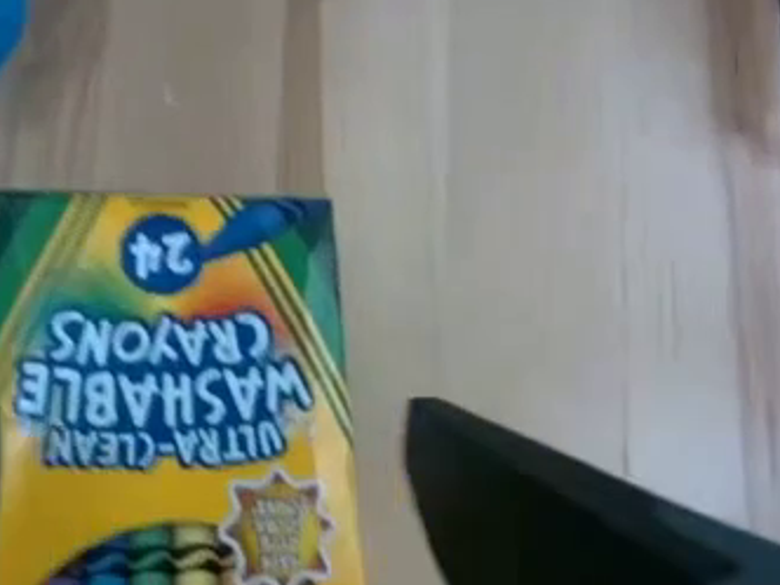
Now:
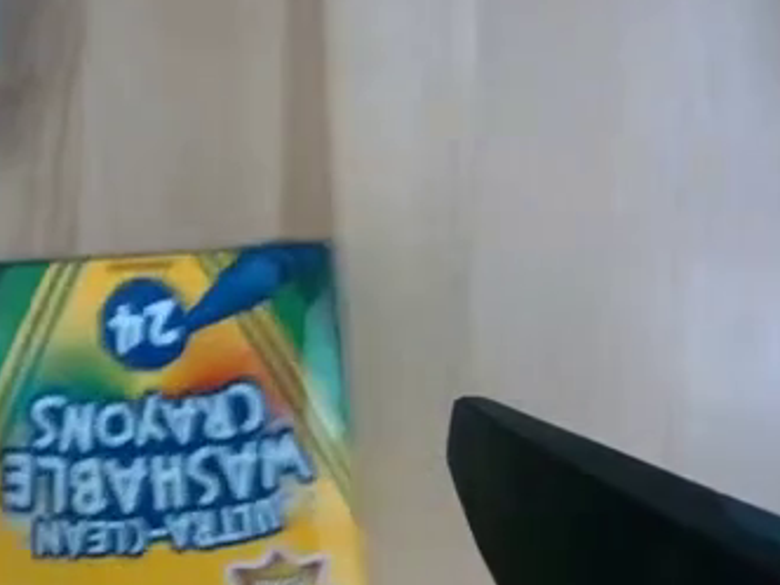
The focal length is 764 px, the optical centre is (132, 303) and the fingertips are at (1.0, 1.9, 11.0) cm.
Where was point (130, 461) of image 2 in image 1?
[142, 378]
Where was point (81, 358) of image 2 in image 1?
[101, 279]
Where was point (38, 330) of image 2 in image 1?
[63, 251]
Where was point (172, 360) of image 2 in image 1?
[186, 287]
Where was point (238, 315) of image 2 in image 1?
[248, 252]
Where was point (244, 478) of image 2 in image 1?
[250, 400]
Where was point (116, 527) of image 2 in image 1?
[126, 439]
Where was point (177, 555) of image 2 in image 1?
[183, 471]
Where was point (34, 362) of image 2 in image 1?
[56, 280]
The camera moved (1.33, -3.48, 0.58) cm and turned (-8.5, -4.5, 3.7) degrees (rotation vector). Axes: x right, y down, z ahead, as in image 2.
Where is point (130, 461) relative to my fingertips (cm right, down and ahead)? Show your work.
In image 1: (142, 378)
Lens distortion: small
Corrected for the turn = (142, 378) rotated by (8.5, 4.5, -3.7) degrees = (203, 262)
Parallax in y = 262 − 461 = -199 px
Pixels from centre = 262 − 303 = -41 px
Depth = (focal length × move down − pixels from centre × move ahead) ÷ parallax = (764 × (-3.48) − (-41) × 0.58) ÷ (-199) = (-2658.72 − (-23.78)) ÷ (-199) = -2634.94 ÷ (-199) = 13.2 cm
Right of the camera = (x − centre x) × depth ÷ focal length = (130 − 132) × 13.2 ÷ 764 = 0.0 cm
Down from the camera = (y − centre y) × depth ÷ focal length = (461 − 303) × 13.2 ÷ 764 = 2.7 cm
From the fingertips = (right, down, depth) − fingertips = (0.0, 2.7, 13.2) − (1.0, 1.9, 11.0) = (-1.0, 0.8, 2.2) cm
Would the fingertips close on that exact spot? no
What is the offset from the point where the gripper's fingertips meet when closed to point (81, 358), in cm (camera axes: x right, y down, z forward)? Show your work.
In image 1: (101, 279)
Lens distortion: small
Corrected for the turn = (101, 279) rotated by (8.5, 4.5, -3.7) degrees = (156, 164)
Parallax in y = 164 − 358 = -194 px
Pixels from centre = 164 − 303 = -139 px
Depth = (focal length × move down − pixels from centre × move ahead) ÷ parallax = (764 × (-3.48) − (-139) × 0.58) ÷ (-194) = (-2658.72 − (-80.62)) ÷ (-194) = -2578.1 ÷ (-194) = 13.3 cm
Right of the camera = (x − centre x) × depth ÷ focal length = (81 − 132) × 13.3 ÷ 764 = -0.9 cm
Down from the camera = (y − centre y) × depth ÷ focal length = (358 − 303) × 13.3 ÷ 764 = 1.0 cm
From the fingertips = (right, down, depth) − fingertips = (-0.9, 1.0, 13.3) − (1.0, 1.9, 11.0) = (-1.9, -0.9, 2.3) cm
Would the fingertips close on that exact spot? no
